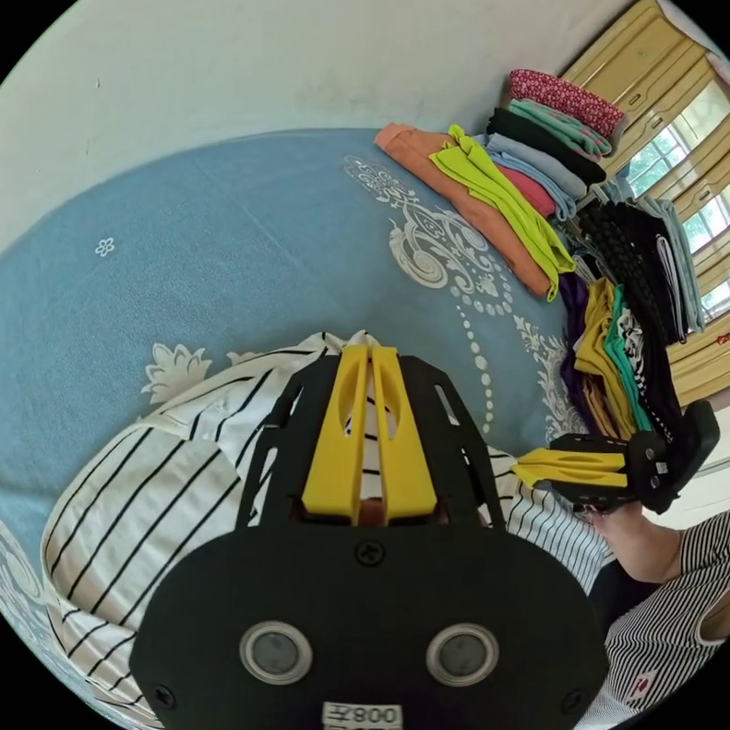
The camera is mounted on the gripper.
- Give me the range from the camera to pixel (511, 317).
- 407 millimeters
- distance from pixel (165, 482) to pixel (587, 317)?
- 765 millimeters
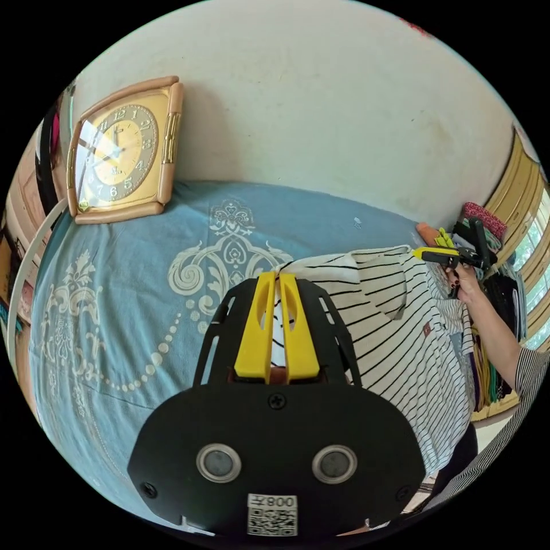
- Give me the range from the camera to pixel (399, 177).
- 520 millimeters
- distance from pixel (399, 177) to pixel (206, 276)?
- 866 millimeters
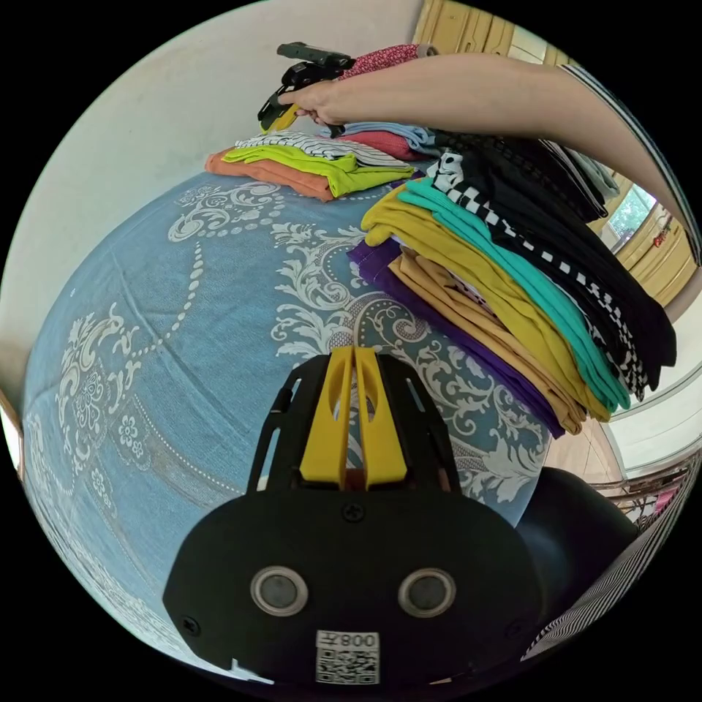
- Give me the range from the camera to pixel (282, 359).
- 202 millimeters
- distance from pixel (219, 319) to pixel (378, 178)?
- 434 millimeters
